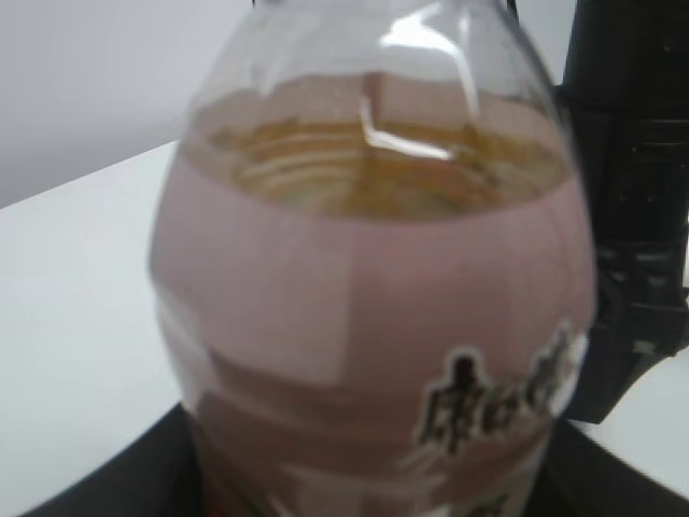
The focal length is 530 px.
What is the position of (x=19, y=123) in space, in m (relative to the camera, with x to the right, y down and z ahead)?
(-0.298, -0.108, 0.491)

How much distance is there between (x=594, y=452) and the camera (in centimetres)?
8.1

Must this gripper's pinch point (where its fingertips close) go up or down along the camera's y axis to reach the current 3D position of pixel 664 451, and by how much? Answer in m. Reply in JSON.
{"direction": "down", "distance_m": 0.053}

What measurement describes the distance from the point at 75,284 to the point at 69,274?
0.013m

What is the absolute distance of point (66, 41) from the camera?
51.0 cm

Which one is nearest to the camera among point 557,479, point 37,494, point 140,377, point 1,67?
point 557,479

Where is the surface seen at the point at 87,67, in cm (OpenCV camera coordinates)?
(-25.5, -17.2, 53.0)

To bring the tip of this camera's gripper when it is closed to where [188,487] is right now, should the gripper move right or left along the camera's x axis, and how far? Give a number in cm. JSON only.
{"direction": "left", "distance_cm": 2.6}

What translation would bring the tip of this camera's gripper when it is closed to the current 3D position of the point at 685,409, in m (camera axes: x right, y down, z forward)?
(0.152, 0.042, 0.123)

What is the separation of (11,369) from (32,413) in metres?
0.034

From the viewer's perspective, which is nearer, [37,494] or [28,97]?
[37,494]

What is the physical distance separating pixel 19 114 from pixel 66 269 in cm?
24.6

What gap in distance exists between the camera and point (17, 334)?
0.899ft

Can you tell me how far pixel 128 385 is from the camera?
24.6cm

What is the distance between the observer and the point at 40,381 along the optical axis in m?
0.247

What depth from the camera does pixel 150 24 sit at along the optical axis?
0.566 meters

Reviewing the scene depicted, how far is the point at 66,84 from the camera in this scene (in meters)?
0.518

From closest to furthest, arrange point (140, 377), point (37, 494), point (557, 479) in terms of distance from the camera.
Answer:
point (557, 479), point (37, 494), point (140, 377)

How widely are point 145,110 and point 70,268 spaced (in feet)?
1.034

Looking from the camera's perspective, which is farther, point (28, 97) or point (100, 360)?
point (28, 97)

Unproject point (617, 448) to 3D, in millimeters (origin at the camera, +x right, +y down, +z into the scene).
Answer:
(114, 87, 223)

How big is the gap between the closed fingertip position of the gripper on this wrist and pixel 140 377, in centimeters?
16.6

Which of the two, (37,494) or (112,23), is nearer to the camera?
(37,494)

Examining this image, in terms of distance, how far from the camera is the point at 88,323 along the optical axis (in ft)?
0.927

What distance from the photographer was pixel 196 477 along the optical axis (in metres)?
0.083

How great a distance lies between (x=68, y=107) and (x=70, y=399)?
0.382 metres

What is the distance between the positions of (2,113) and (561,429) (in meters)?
0.537
